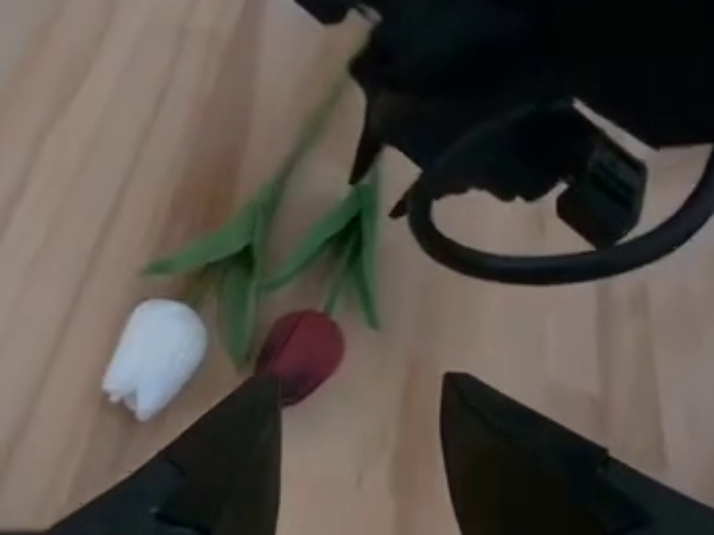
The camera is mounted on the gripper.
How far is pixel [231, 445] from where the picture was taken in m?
0.076
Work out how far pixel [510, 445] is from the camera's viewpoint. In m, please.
0.079
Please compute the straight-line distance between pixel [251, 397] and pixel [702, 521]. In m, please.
0.057
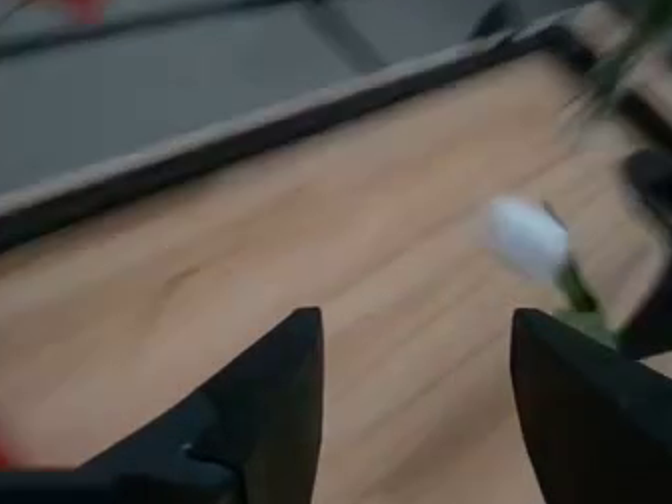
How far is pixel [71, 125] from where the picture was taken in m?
1.572
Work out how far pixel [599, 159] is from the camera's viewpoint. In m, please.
0.683
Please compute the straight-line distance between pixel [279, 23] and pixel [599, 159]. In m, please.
1.570
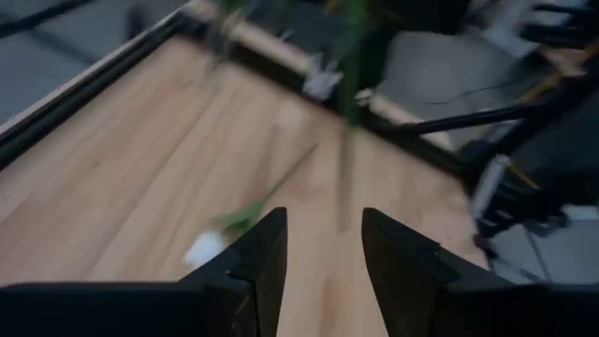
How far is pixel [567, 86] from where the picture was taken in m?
0.556
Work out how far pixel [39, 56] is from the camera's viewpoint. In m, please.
1.470
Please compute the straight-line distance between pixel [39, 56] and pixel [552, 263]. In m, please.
3.678
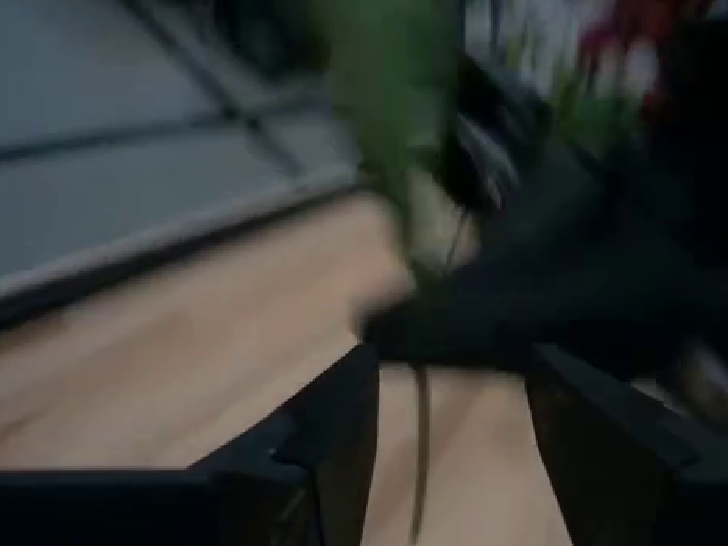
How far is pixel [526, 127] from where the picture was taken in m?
0.176
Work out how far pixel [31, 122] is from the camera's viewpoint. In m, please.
1.660
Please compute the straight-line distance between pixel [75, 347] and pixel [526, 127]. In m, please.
0.347
